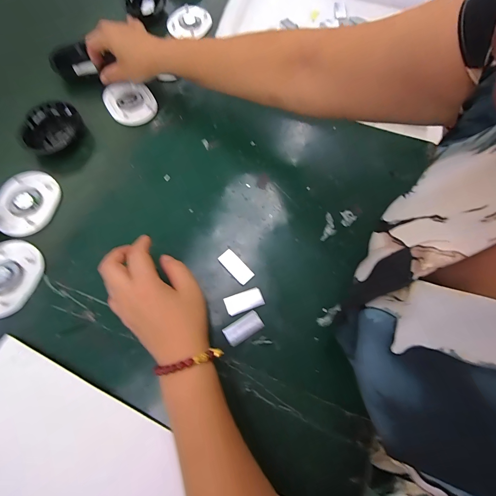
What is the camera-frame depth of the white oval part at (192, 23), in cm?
51.8
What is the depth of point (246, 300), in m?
0.322
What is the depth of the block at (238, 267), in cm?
33.8
